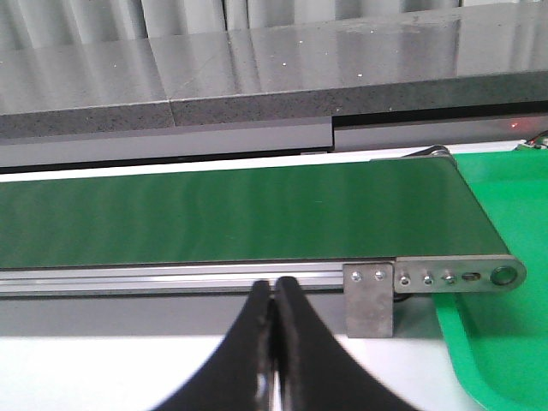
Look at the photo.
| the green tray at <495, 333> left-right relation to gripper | Right |
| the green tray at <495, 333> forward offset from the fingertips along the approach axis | 153 millimetres |
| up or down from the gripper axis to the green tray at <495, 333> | Down |
